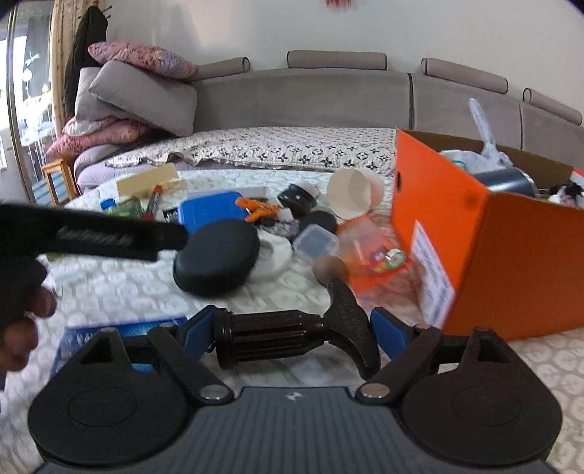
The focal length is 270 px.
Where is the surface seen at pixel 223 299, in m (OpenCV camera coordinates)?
(-0.044, 0.029, 0.154)

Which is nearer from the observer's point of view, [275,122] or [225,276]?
[225,276]

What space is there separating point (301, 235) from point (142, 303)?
116 millimetres

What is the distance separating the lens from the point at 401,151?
0.609 ft

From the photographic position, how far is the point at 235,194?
21.7 cm

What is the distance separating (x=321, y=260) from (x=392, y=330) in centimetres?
8.0

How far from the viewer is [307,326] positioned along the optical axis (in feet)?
0.334

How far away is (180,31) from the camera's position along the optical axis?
3.233 feet

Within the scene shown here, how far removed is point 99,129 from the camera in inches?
31.52

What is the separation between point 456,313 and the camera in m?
0.102

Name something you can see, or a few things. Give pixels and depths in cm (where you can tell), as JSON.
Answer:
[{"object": "brown ball", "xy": [328, 268], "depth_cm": 16.0}, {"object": "white paper cup", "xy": [350, 198], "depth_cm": 23.3}, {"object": "clear small box", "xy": [315, 240]}, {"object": "orange box", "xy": [474, 233], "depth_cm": 8.4}]

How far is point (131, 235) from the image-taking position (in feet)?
0.249

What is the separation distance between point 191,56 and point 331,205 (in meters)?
1.383

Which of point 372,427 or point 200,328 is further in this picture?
point 200,328

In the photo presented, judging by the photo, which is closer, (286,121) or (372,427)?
(372,427)

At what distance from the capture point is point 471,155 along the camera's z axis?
0.555 feet

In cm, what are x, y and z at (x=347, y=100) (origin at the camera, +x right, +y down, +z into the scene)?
(20.7, -62.4, 100.9)

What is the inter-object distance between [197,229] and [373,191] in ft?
0.462
